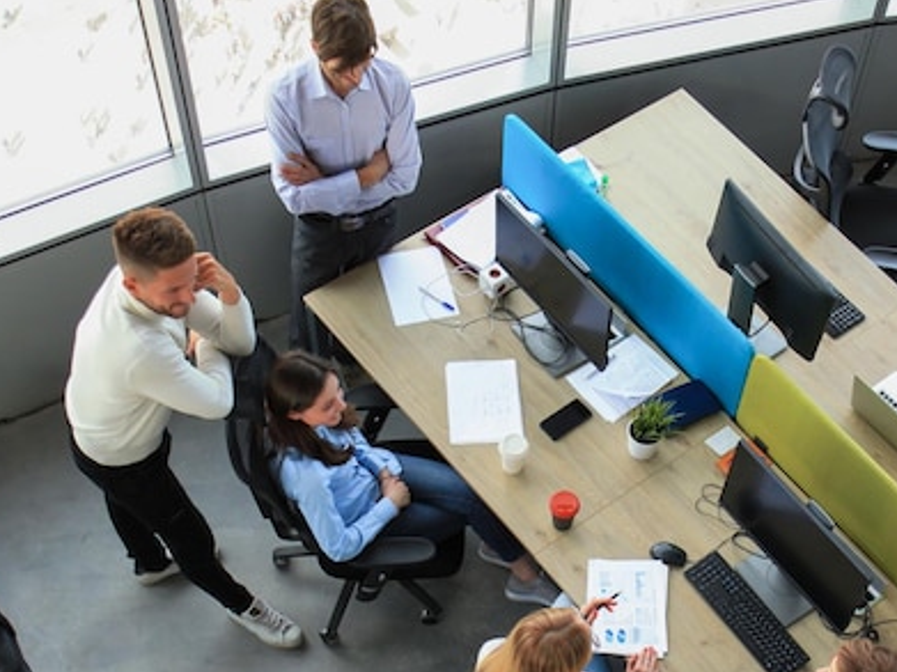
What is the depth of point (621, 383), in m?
4.01
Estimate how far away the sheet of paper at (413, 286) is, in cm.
421.5
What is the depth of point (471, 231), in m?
4.33
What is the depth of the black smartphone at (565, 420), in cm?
390.4
